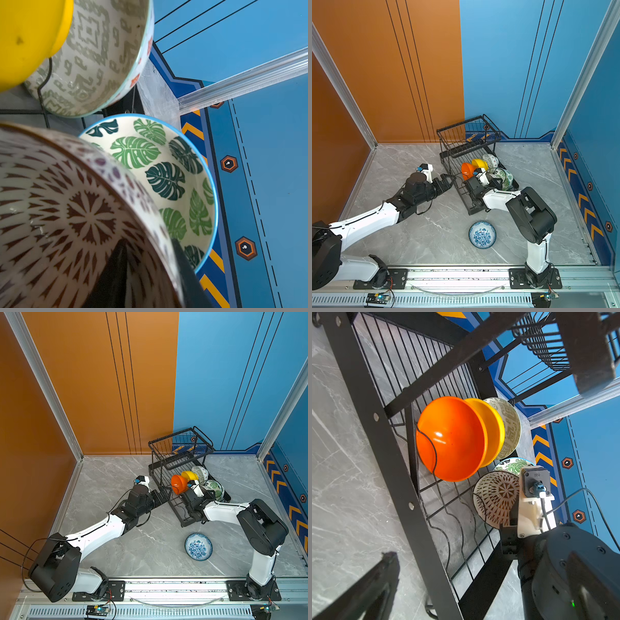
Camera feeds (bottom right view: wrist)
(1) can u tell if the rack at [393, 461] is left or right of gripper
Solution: Left.
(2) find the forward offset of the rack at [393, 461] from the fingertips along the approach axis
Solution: 4.1 inches.
